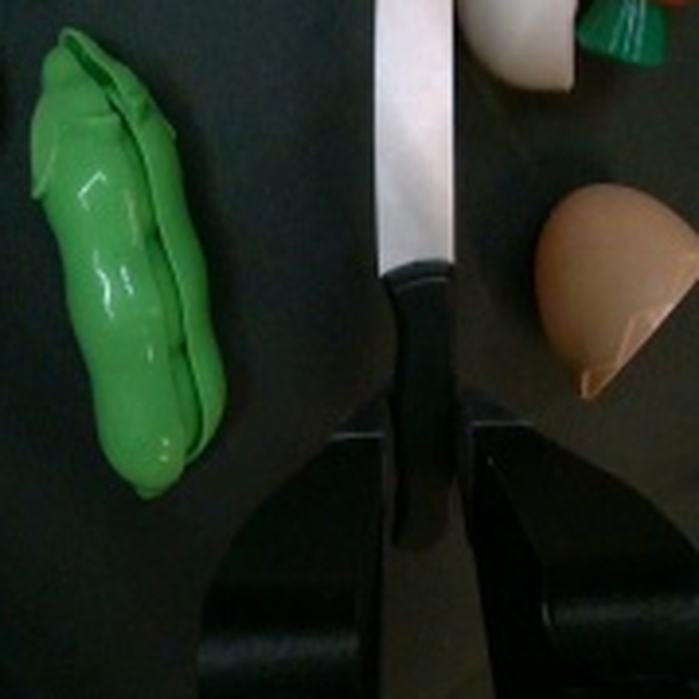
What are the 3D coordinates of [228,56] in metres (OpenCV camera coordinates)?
(-0.031, -0.056, 0.157)

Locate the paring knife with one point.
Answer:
(411, 165)

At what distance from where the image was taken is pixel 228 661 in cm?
7.2

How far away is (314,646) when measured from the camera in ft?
0.235

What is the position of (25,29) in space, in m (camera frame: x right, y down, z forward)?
(-0.080, -0.059, 0.152)

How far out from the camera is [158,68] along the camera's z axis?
0.157 meters

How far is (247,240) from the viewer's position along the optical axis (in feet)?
0.562

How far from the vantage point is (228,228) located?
170 millimetres

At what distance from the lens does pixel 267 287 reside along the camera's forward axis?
17.5 centimetres

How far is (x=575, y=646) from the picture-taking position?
0.228 ft

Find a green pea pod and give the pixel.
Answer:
(119,255)

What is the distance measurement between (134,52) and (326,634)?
0.127m

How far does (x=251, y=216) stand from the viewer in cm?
16.9
